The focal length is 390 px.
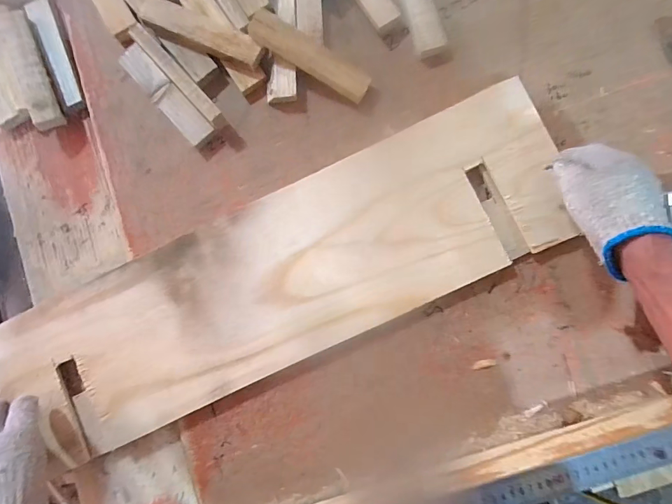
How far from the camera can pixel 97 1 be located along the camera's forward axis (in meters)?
0.498

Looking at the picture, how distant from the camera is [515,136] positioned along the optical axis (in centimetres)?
47.4

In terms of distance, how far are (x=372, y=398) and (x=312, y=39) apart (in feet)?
1.480

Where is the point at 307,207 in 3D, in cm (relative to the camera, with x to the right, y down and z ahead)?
(-3.5, -5.4, 47.4)

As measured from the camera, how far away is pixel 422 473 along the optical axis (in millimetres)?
461

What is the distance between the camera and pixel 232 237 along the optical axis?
463 millimetres

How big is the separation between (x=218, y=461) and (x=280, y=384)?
0.391 feet

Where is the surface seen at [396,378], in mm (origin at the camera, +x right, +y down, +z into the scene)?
(73, 155, 487)

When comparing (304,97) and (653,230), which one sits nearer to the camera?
(653,230)

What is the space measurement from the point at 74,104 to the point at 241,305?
1.136 ft

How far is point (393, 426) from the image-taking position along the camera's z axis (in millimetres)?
481

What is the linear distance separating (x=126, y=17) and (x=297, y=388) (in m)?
0.522

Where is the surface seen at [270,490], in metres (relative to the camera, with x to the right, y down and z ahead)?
(-0.081, 0.289, 0.472)

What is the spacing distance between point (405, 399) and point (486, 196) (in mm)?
260

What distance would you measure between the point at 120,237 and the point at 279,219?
21.5 centimetres

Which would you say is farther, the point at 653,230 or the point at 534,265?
the point at 534,265

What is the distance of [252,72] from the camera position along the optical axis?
0.488 metres

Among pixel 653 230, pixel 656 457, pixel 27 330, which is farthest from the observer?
pixel 27 330

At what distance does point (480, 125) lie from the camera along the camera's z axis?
47.9cm

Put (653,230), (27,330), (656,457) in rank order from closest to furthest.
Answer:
1. (653,230)
2. (656,457)
3. (27,330)

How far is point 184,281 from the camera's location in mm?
466

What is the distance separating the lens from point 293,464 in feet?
1.560
